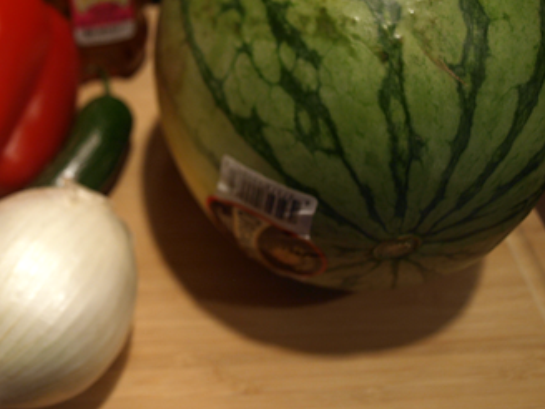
Range to the white onion? I need it in inches.
Answer:
12.6 in
At what distance from the camera does the price sticker on watermelon at (266, 220) appear? I need it in inches.
Answer:
13.1 in
What's the as-the-crow-flies distance from the barcode on sticker at (266, 197) to the watermelon at (368, 67)? I need it in inches.
Answer:
2.6 in
Could you work out the distance between the surface at (236, 80) and the white onion at (27, 310)? I need it in inches.
Answer:
4.7 in
